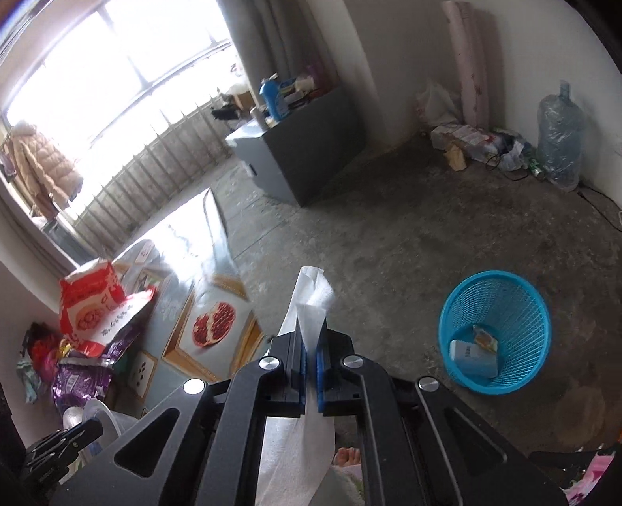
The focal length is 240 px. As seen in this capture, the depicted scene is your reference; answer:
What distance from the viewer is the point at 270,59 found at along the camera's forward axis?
1.024 metres

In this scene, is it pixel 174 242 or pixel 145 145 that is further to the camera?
pixel 145 145

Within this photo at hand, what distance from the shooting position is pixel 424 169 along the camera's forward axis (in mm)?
1021

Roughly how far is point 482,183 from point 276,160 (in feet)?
2.970

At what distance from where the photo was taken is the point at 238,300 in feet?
0.885

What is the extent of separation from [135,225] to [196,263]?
2.446m

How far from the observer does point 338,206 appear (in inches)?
42.22

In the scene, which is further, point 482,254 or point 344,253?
point 344,253

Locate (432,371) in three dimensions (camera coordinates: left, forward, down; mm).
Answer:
(-321, 527, 311)

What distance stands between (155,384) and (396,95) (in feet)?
4.734

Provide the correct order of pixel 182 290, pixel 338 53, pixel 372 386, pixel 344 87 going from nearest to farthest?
pixel 372 386, pixel 182 290, pixel 338 53, pixel 344 87

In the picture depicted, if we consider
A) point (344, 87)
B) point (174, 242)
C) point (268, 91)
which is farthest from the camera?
point (344, 87)

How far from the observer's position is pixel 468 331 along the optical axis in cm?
52.1

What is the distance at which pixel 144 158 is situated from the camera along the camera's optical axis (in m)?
1.798

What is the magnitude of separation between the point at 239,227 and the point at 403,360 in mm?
1041

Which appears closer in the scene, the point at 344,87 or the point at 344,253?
the point at 344,253

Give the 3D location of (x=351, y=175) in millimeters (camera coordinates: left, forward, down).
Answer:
(-207, 1192, -396)

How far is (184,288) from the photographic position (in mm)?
316

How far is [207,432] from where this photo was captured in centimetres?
5.5

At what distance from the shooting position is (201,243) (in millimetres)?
372

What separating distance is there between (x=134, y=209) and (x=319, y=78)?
7.071 ft

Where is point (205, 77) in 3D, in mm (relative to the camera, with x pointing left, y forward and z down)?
(962, 1657, -1626)

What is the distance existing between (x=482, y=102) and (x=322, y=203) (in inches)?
41.75
